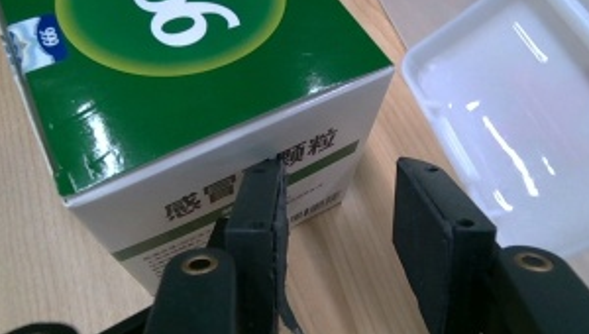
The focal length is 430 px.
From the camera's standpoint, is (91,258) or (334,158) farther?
(91,258)

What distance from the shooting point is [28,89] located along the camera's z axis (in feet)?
0.29

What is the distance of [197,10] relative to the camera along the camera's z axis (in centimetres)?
10.3

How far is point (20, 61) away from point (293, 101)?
0.06m

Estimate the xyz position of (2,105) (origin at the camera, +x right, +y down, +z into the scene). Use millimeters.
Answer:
(-118, -25, 174)

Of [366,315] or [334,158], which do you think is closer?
[334,158]

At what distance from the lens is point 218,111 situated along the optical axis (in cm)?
8.3

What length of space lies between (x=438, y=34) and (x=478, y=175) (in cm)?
6.9

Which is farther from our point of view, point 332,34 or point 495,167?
point 495,167

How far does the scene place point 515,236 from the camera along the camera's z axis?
0.17 meters

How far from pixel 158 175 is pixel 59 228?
0.10 meters

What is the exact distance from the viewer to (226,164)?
0.08 metres

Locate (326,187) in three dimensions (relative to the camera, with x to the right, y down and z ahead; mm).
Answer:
(10, 6, 131)

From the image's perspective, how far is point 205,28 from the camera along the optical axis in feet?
0.33

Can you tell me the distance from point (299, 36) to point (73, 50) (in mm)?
50

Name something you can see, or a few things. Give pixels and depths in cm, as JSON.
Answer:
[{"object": "box", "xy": [175, 65], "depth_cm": 9.4}]

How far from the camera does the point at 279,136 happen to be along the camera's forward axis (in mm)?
83

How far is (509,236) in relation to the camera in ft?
0.54
